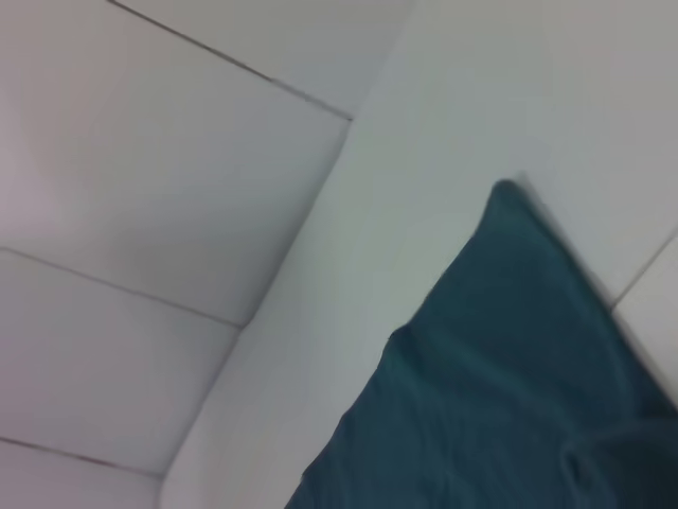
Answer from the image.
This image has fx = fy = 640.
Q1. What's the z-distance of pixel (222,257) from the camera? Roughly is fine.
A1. 1.00 meters

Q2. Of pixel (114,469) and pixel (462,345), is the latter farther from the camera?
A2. no

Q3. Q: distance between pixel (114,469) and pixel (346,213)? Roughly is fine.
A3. 0.77 meters

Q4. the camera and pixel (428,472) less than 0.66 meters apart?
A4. yes

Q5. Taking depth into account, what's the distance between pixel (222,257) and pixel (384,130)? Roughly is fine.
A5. 0.36 meters

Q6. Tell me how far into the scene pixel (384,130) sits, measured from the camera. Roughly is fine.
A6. 0.78 meters

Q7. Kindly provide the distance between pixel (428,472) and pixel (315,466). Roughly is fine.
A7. 0.21 meters

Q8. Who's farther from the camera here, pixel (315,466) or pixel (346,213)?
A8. pixel (346,213)

